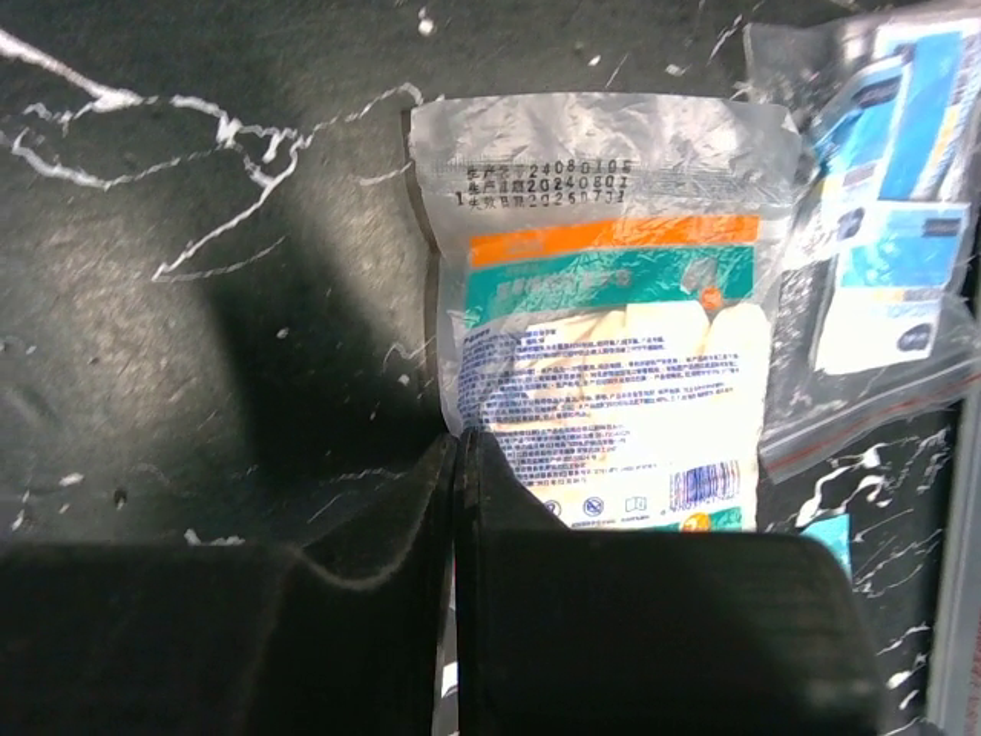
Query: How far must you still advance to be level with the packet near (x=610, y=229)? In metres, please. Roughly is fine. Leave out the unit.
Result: 0.03
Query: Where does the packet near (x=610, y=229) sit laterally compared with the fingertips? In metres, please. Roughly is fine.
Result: right 0.03
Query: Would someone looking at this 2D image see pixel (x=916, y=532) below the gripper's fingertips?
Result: yes
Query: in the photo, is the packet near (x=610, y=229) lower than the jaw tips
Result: no
